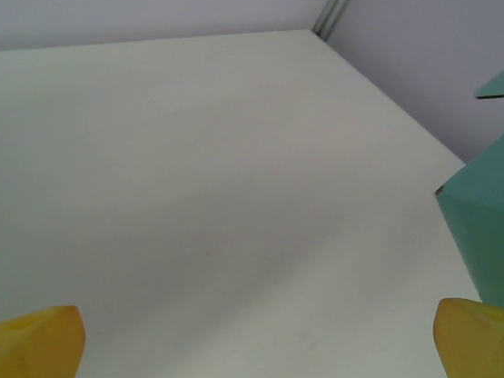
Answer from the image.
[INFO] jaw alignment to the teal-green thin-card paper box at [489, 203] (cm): 6.2 right / 2.7 up
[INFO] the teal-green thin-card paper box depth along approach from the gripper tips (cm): 1.6
